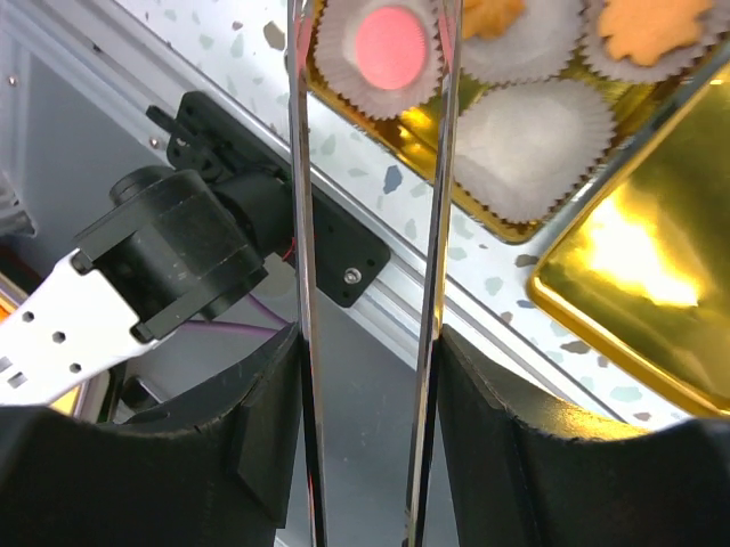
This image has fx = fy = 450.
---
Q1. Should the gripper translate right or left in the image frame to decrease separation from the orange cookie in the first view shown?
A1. right

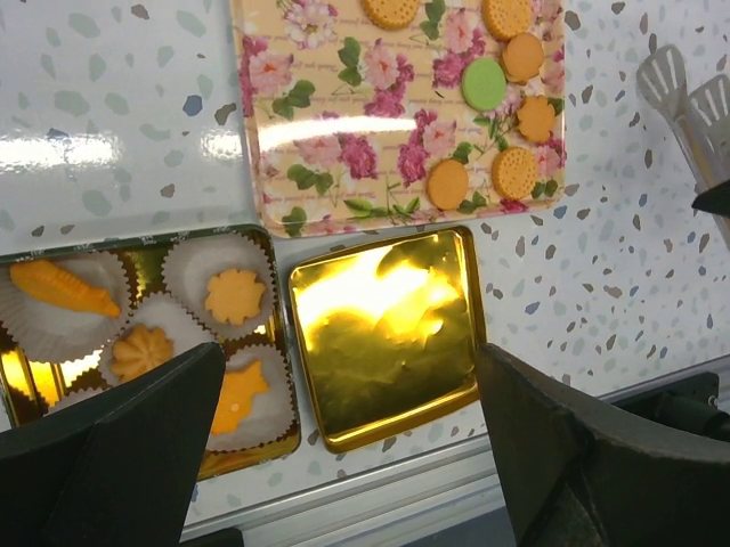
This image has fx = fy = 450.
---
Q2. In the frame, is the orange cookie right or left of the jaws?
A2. right

